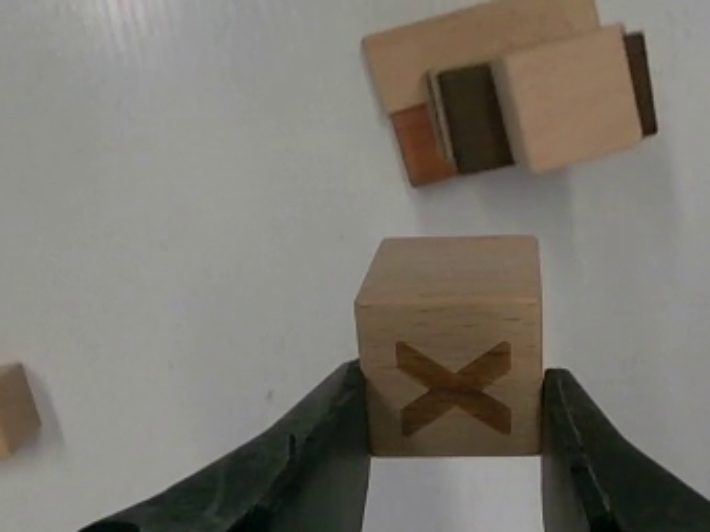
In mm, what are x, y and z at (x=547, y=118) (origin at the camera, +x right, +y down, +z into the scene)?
(48, -37, 200)

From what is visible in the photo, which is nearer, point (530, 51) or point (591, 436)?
point (591, 436)

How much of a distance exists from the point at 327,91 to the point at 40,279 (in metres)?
0.138

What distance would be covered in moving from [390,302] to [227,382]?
24.0cm

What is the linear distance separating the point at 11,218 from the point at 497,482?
230 mm

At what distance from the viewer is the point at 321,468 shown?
103 mm

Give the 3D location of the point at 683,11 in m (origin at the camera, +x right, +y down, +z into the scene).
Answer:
(0.133, -0.104, 0.319)

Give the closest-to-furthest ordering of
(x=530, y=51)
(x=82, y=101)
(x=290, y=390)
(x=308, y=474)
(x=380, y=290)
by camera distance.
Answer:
1. (x=308, y=474)
2. (x=380, y=290)
3. (x=530, y=51)
4. (x=82, y=101)
5. (x=290, y=390)

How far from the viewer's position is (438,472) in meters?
0.366

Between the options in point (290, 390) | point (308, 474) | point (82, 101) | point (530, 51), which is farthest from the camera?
point (290, 390)

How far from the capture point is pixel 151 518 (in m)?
0.083

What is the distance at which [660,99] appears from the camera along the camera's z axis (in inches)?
12.87

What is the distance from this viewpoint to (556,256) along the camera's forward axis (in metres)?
0.343

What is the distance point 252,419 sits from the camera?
1.192 feet

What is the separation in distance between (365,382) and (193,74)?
22.7 cm

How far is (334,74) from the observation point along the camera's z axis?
0.330 meters

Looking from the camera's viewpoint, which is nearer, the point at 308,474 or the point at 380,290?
the point at 308,474

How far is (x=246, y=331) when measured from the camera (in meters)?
0.355

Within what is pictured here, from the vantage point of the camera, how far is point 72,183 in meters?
0.344

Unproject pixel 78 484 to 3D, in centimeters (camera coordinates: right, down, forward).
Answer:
(-11.7, 9.4, 37.3)

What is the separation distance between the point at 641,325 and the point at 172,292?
19.9cm

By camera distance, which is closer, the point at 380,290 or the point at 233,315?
the point at 380,290

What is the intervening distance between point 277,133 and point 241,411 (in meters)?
0.119
